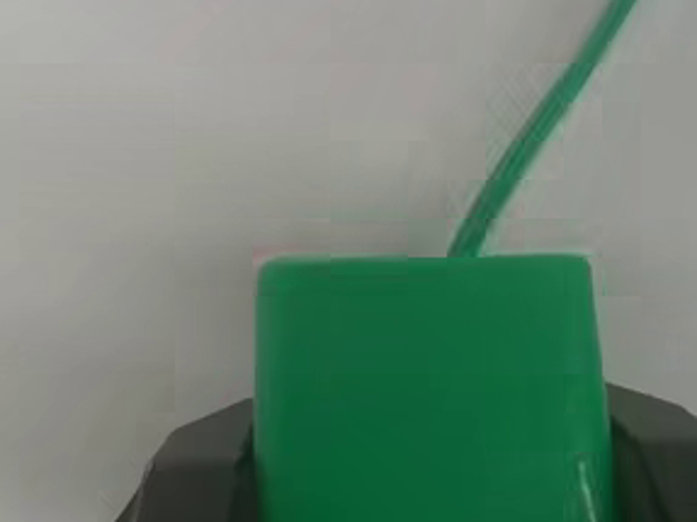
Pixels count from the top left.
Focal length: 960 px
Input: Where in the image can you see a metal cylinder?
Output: I can't answer that: there isn't a metal cylinder in the photo.
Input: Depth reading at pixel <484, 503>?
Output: From where the picture was taken, pixel <484, 503> is about 0.072 metres away.
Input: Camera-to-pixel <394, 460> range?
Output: In this image, the depth of pixel <394, 460> is roughly 0.074 metres.
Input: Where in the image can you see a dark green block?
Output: <426, 447>
